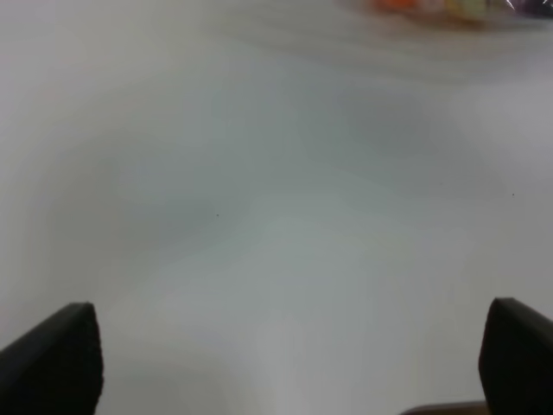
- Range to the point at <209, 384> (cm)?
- Roughly 36.3 cm
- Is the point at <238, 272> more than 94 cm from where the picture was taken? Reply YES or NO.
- NO
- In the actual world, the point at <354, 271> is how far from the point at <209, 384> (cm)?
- Roughly 13.7 cm
